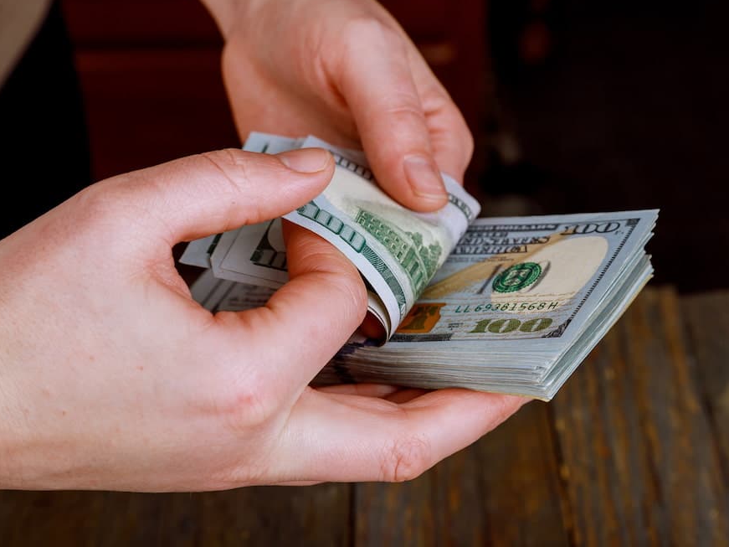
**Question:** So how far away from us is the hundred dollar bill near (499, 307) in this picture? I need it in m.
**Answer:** Around 0.39 m.

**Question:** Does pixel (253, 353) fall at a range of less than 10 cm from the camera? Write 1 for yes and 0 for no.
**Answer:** 0

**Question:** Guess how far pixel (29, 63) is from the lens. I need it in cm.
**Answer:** Estimated at 45 cm.

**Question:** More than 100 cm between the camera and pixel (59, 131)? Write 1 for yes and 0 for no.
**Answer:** 0

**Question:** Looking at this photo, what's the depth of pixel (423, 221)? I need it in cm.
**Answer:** The depth is 41 cm.

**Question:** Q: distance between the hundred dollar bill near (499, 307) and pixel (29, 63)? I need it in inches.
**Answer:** Roughly 8 in.

